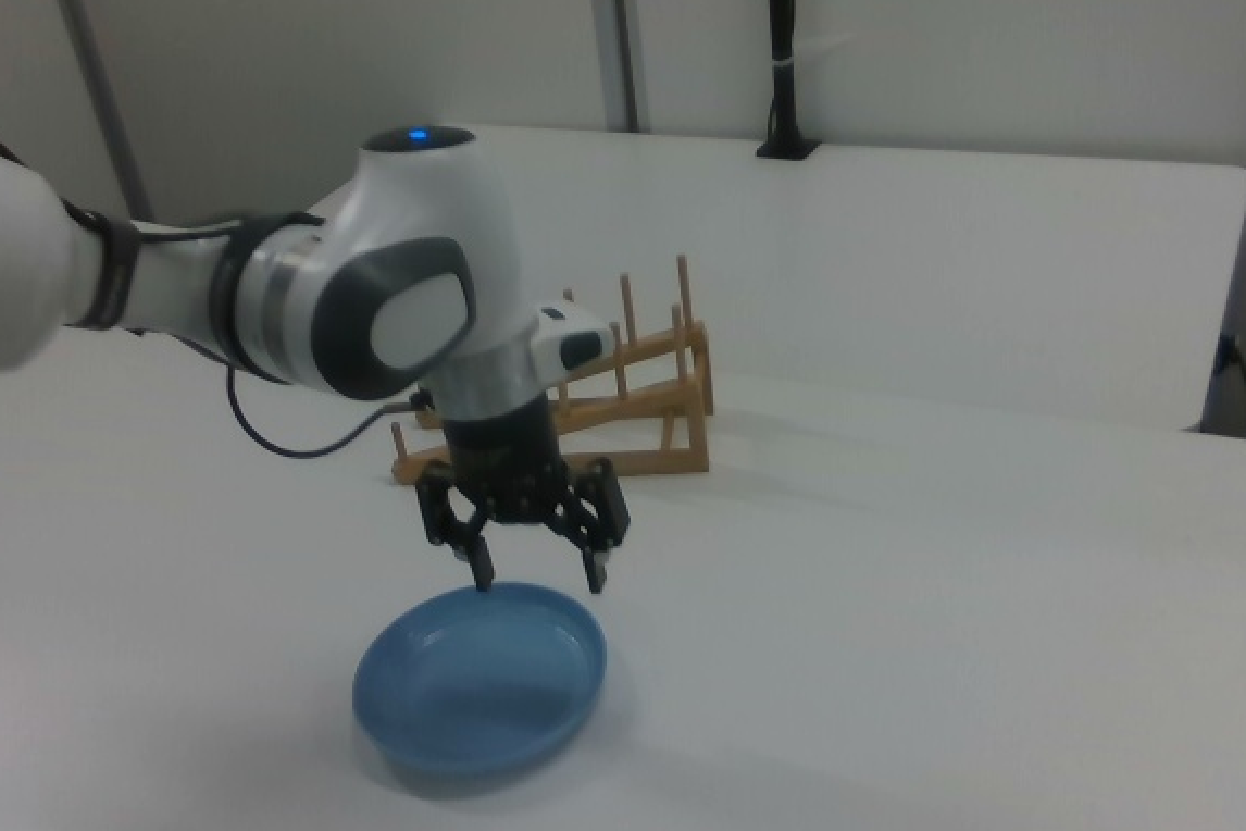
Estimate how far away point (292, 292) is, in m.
0.734
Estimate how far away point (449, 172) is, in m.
0.767
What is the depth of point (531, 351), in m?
0.840
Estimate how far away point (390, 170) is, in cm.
76.0
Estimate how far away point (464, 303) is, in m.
0.774
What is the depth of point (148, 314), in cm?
76.3
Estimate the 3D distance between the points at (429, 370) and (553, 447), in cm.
10.7
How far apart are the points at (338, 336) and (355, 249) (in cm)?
5.1
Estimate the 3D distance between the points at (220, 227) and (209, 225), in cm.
1.1
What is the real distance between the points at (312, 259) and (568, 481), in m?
0.252
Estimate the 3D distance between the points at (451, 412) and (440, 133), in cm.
17.7
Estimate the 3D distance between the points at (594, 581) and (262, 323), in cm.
31.4
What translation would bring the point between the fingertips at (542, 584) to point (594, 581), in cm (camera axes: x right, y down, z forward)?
3.8, -0.5, -3.0
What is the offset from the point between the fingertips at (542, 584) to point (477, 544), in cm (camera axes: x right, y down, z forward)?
-4.7, -2.9, -0.4
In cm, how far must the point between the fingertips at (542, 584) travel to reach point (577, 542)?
6.5
